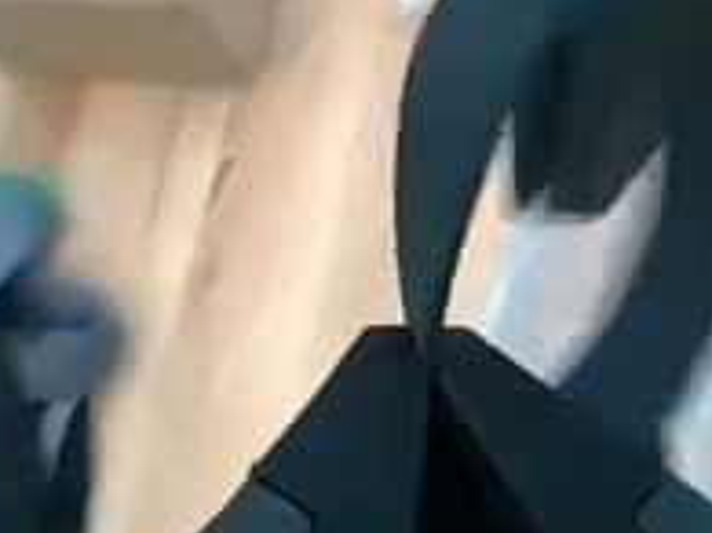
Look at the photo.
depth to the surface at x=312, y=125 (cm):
36.5
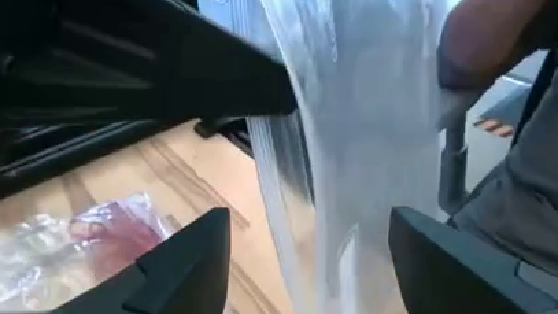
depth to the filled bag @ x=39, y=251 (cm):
32.6
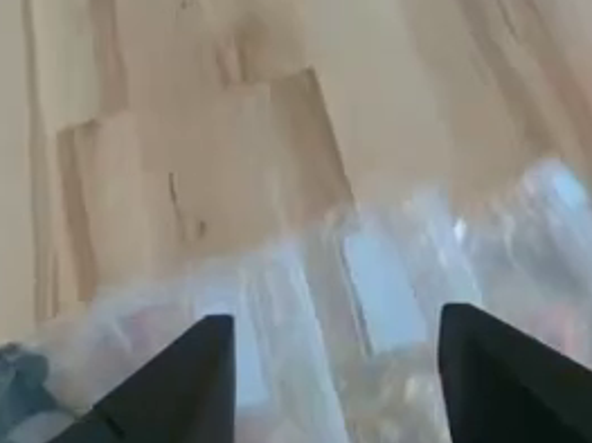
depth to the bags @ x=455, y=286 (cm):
26.3
